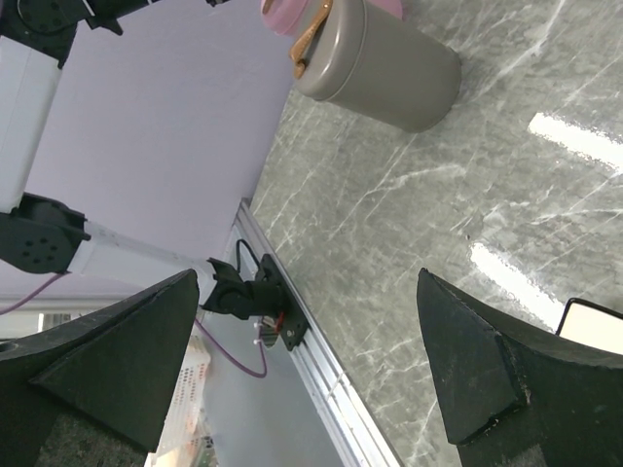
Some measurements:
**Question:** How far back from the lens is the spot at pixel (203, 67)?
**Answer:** 27.9 inches

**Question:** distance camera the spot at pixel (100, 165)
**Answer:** 28.9 inches

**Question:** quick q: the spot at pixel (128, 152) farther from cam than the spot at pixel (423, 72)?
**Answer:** yes

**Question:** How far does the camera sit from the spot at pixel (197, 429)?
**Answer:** 39.5 inches

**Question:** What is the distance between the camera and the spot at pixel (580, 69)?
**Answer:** 12.6 inches

